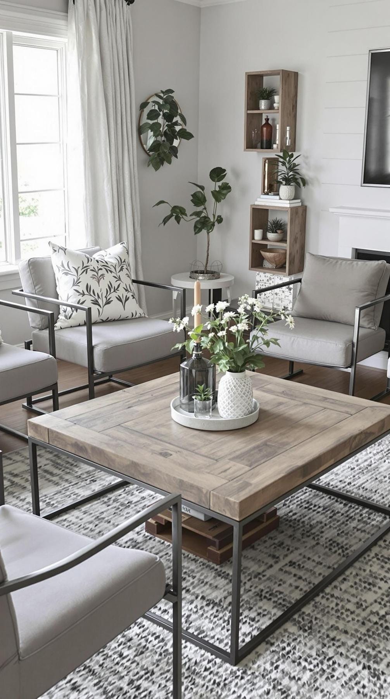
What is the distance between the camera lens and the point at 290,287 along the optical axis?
5438mm

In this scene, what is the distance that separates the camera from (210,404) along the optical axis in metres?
2.59

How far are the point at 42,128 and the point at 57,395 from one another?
2.36 m

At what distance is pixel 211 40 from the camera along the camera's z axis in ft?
19.7

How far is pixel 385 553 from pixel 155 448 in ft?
3.32

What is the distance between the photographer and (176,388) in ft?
9.80

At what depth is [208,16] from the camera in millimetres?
5980

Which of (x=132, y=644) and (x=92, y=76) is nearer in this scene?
(x=132, y=644)

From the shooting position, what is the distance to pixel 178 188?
6.17m

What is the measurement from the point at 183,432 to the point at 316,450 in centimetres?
48

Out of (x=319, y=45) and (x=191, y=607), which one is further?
(x=319, y=45)

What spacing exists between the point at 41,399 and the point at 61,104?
7.57 ft

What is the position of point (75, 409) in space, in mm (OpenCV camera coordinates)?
(-462, 233, 2719)

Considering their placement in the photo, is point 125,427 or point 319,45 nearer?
point 125,427

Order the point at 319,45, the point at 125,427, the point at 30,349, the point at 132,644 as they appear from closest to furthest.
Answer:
1. the point at 132,644
2. the point at 125,427
3. the point at 30,349
4. the point at 319,45

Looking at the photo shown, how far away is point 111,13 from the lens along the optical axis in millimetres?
5066

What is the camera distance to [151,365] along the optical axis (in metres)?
5.10

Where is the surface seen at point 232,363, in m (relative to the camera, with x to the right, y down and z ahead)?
(0.14, 0.05, 2.52)

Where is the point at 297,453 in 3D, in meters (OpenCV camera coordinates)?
(0.34, 0.34, 2.32)

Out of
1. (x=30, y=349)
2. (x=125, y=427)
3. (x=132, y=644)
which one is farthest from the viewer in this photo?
(x=30, y=349)

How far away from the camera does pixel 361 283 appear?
172 inches

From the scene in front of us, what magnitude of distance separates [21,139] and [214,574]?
3.62 metres

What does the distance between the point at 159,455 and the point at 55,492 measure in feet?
3.21
